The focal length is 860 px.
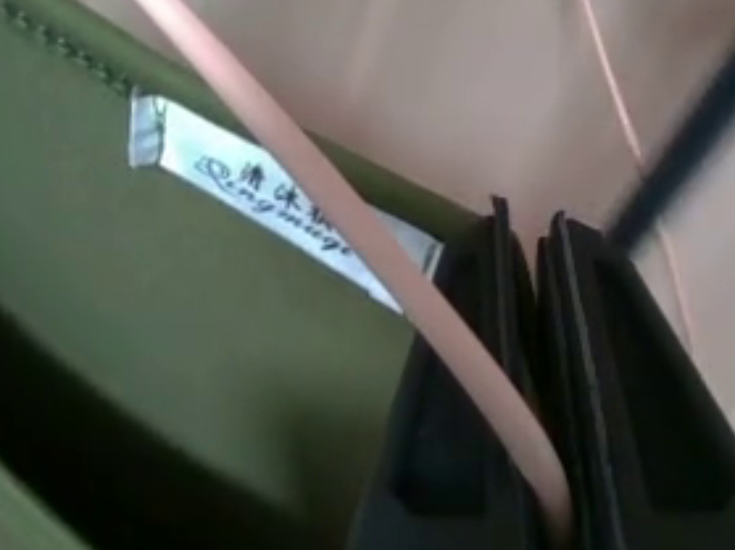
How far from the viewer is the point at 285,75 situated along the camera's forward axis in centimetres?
63.0

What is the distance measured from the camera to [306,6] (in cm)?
57.6

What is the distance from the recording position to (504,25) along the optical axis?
574 mm

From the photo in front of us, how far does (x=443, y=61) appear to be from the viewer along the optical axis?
607 mm

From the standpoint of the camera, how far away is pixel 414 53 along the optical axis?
1.973 ft

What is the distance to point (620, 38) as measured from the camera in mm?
578

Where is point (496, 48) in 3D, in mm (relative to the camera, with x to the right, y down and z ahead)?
(91, -157, 592)

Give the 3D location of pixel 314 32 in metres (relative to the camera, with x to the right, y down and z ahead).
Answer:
(-0.034, -0.165, 0.594)

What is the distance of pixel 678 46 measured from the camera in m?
0.580

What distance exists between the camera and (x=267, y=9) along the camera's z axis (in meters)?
0.581

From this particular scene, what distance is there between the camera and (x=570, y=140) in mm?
661
